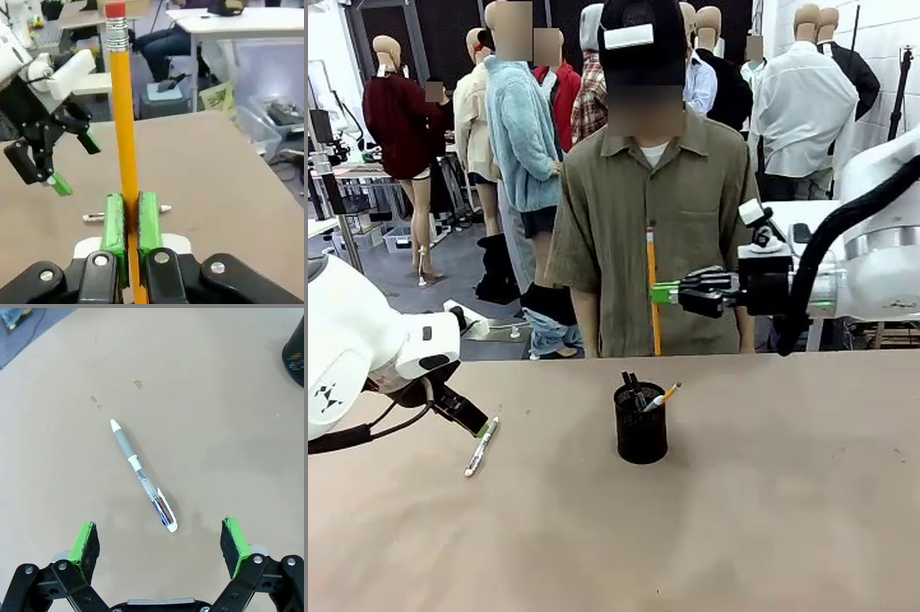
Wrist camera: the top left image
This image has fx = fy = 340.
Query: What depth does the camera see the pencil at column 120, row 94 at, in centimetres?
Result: 12.3 cm
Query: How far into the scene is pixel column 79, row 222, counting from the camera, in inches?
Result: 20.6 in
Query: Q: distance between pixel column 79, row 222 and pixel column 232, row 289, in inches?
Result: 18.3 in
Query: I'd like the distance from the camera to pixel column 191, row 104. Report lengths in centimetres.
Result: 212.7 cm
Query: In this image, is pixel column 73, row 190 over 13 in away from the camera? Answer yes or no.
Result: yes
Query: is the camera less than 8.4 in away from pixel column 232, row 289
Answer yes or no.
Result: yes
